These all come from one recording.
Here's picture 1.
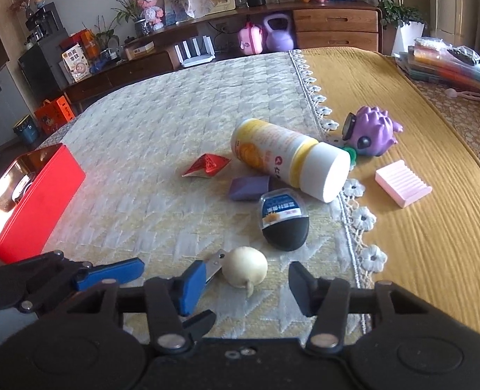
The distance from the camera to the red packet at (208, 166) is 25 cm.
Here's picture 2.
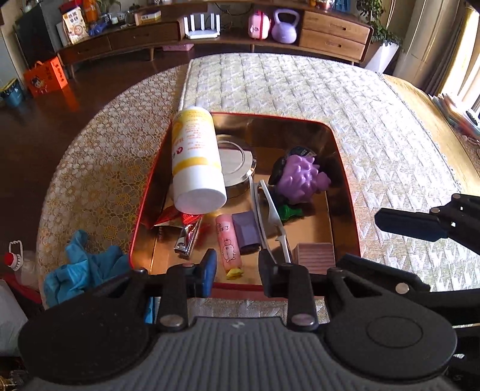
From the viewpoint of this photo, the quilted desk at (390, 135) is 33 cm away.
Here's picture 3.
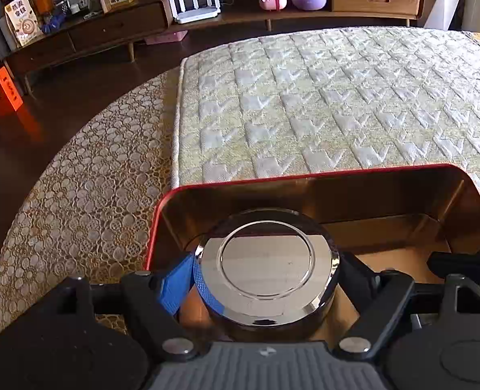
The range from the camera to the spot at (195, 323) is 18 cm.
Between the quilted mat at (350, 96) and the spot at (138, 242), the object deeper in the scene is the quilted mat at (350, 96).
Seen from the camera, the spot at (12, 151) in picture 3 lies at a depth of 126 cm.
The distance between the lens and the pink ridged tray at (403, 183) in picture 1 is 20 cm.
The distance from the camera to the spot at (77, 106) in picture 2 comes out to 118 cm.
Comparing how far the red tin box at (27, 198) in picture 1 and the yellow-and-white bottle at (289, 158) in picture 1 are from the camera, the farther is the red tin box.
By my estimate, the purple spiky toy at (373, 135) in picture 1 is 21 cm from the camera.
